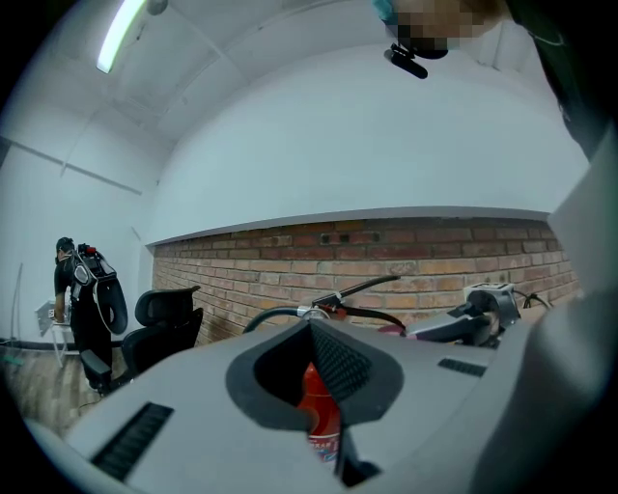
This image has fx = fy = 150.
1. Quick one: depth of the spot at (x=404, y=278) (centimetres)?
45.9 centimetres.
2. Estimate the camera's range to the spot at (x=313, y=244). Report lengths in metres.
0.606 metres.
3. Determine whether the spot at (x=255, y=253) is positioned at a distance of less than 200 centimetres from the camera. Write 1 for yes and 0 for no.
1
